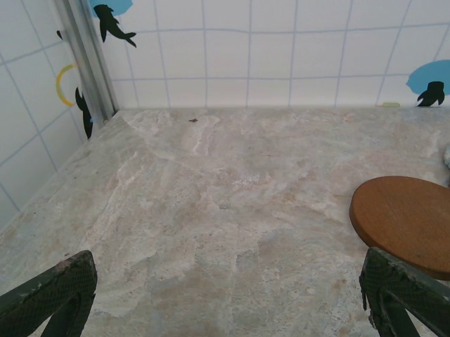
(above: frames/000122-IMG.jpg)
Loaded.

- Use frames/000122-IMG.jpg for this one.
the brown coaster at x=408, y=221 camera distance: 23.0 cm
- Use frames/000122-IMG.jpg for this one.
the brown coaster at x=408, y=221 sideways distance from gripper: 15.3 cm to the right
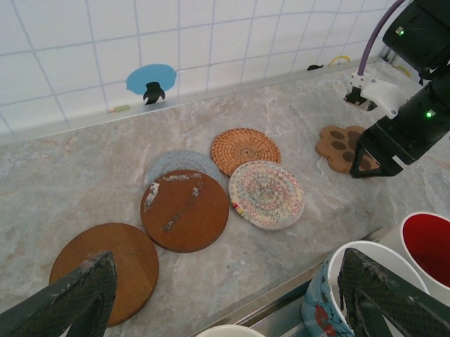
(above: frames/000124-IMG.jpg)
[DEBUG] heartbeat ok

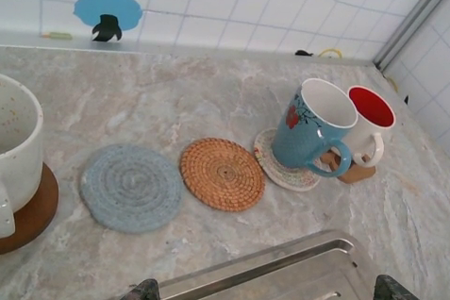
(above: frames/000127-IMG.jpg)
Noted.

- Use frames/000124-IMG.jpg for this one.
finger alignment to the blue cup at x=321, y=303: 7.6 cm to the right and 12.4 cm down
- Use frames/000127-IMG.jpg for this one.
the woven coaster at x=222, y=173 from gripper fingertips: 35.8 cm
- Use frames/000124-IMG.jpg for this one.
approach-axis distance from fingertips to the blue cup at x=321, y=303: 7.6 cm
